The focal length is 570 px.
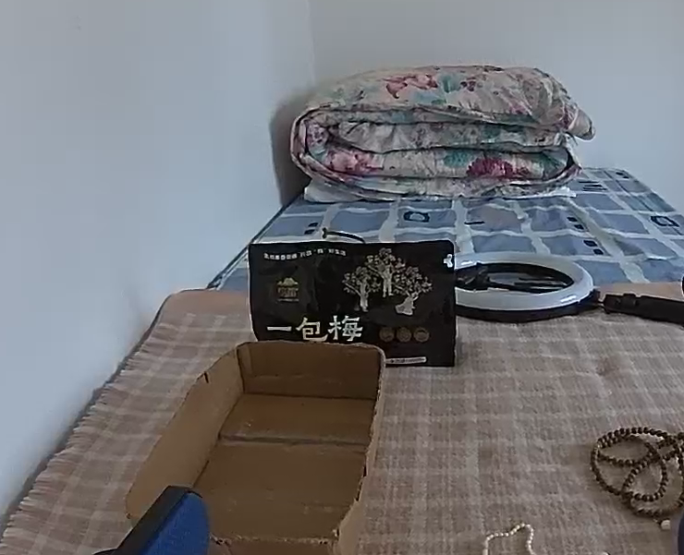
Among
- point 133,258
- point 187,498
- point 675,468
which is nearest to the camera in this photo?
point 187,498

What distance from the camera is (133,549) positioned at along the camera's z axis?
89 mm

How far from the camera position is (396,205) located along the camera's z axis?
1.38 meters

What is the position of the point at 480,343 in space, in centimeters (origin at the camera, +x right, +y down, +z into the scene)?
(16.9, 8.0, 67.9)

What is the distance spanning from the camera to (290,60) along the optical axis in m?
1.53

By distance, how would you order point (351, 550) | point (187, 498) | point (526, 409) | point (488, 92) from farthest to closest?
point (488, 92), point (526, 409), point (351, 550), point (187, 498)

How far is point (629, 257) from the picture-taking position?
970mm

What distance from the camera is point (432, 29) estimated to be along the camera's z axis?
5.577ft

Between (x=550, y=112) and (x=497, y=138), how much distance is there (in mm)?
147

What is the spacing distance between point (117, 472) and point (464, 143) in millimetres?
1132

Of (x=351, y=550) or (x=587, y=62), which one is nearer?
(x=351, y=550)

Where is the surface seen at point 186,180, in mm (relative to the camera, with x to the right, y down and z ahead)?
(-264, -164, 925)

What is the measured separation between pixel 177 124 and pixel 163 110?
4.8cm

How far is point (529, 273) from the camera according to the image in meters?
0.90

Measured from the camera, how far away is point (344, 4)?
5.611ft

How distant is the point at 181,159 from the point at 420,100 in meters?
0.64

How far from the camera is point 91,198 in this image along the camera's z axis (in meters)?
0.66

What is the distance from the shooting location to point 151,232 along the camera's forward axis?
2.674 feet

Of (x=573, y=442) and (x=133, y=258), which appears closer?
(x=573, y=442)

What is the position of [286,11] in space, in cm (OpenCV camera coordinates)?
(-17.6, -73.5, 145.5)

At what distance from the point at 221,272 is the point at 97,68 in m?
0.50

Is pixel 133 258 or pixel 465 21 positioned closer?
pixel 133 258

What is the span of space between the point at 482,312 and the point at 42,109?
0.61 m
